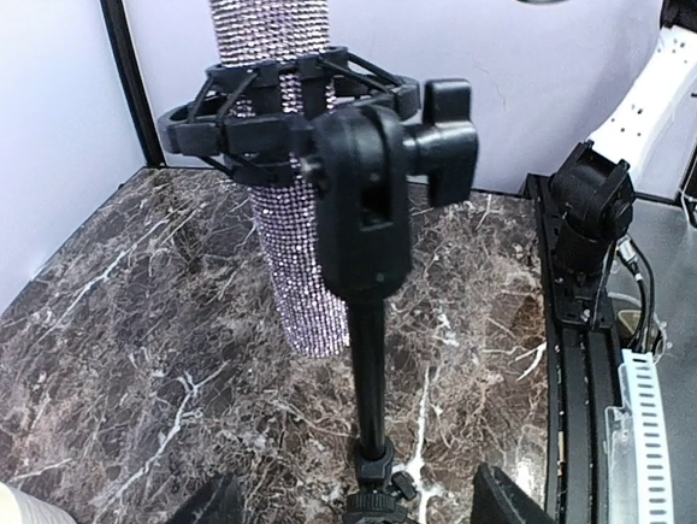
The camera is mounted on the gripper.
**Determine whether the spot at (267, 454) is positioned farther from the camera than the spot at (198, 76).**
no

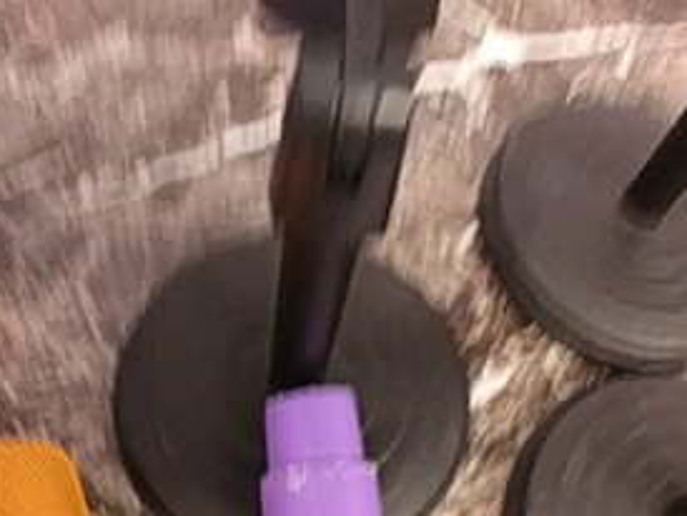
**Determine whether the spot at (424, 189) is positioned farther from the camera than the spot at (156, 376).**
yes

